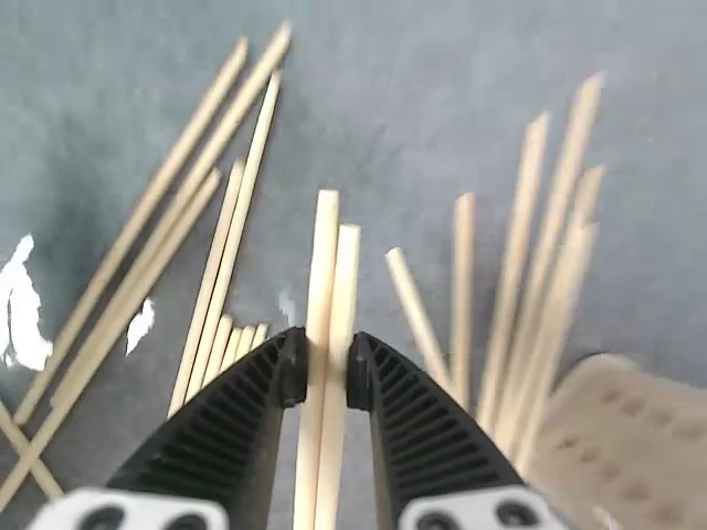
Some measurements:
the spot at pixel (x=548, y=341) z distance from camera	23.0 centimetres
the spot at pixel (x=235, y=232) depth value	22.2 centimetres
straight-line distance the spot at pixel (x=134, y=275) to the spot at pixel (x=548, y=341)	19.1 centimetres
